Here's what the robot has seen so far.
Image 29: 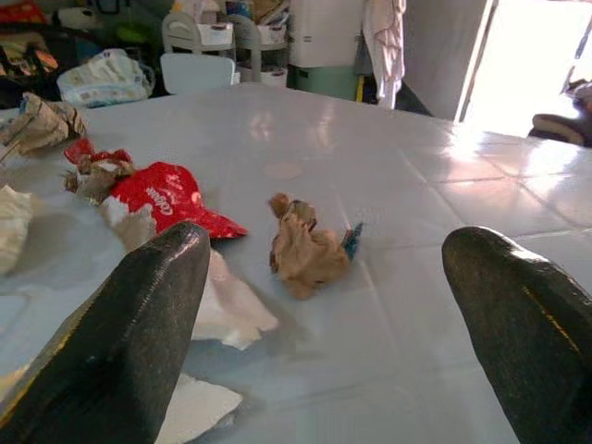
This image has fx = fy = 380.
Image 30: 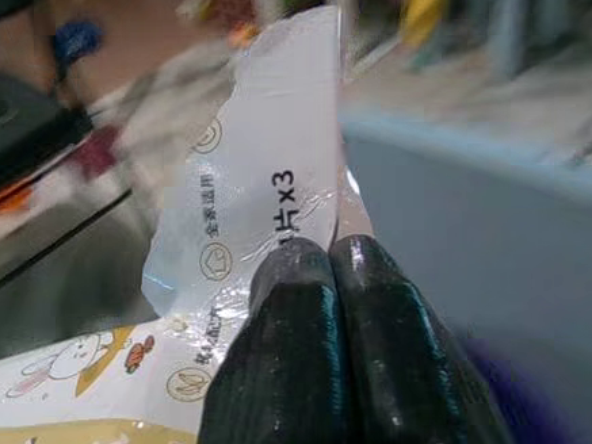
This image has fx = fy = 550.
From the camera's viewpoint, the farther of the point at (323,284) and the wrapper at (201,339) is the wrapper at (201,339).
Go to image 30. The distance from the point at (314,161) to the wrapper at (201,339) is 2 in.
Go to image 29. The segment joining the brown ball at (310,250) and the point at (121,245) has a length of 6 in.
